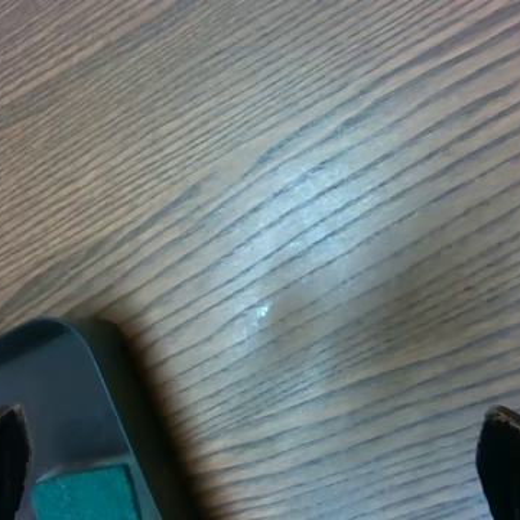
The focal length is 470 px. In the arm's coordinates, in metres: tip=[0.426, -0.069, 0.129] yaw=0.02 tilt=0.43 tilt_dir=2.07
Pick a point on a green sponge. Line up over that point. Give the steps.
Green sponge: pixel (84, 496)
Where the gripper would land: (310, 319)
Error right in the image ≈ -0.116 m
Error up in the image ≈ -0.098 m
Image right, in the arm's axes = (cos(yaw), sin(yaw)) = (cos(0.02), sin(0.02)) = (1.000, 0.020)
Image up, in the arm's axes = (-sin(yaw), cos(yaw)) = (-0.020, 1.000)
Move = error right × image right + error up × image up = -0.116 × (1.000, 0.020) + (-0.098) × (-0.020, 1.000) = (-0.114, -0.100) m
Target = tip + move = (0.426, -0.069) + (-0.114, -0.100) = (0.312, -0.169) m
Distance to move = √((-0.114)² + (-0.100)²) = 0.152 m
Lined up already (within 0.02 m)? 0.152 ≥ 0.02, so no
